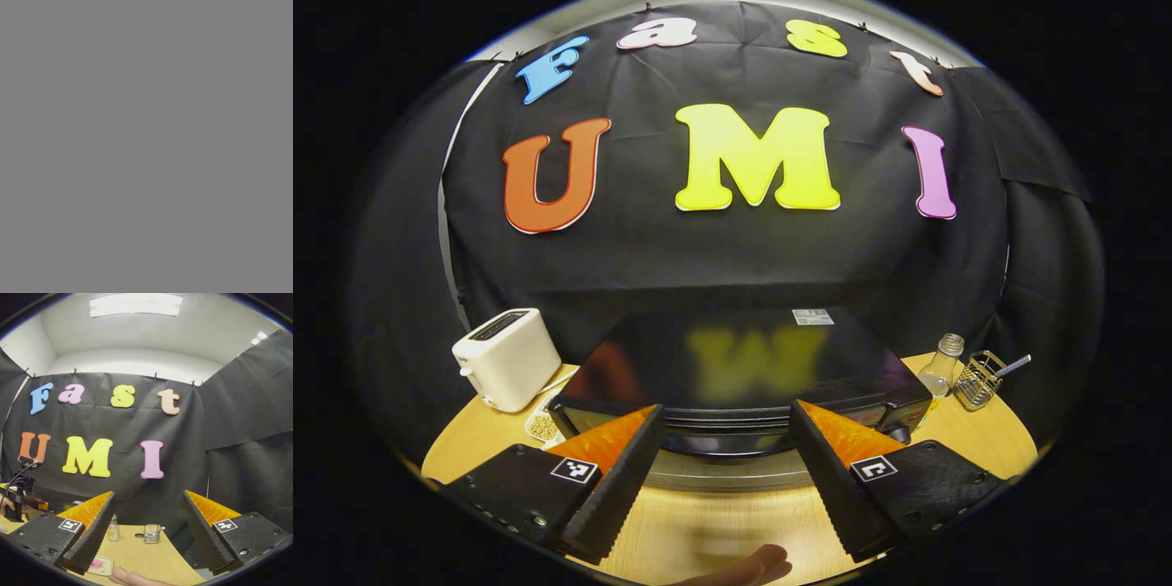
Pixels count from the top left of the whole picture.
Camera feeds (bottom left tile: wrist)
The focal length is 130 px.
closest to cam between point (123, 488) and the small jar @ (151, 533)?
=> When point (123, 488) and the small jar @ (151, 533) are compared by distance to the camera, the closer is the small jar @ (151, 533).
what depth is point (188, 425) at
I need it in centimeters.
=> Seen from the camera, point (188, 425) lies at a depth of 101.9 centimeters.
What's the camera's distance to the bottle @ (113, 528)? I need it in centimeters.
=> The distance from the camera to the bottle @ (113, 528) is 45.0 centimeters.
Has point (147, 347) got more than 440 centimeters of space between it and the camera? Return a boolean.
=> false
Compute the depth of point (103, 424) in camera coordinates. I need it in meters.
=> The distance from the camera to point (103, 424) is 0.921 meters.
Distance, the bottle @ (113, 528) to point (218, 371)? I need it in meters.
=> The Euclidean distance from the bottle @ (113, 528) to point (218, 371) measures 1.496 meters.
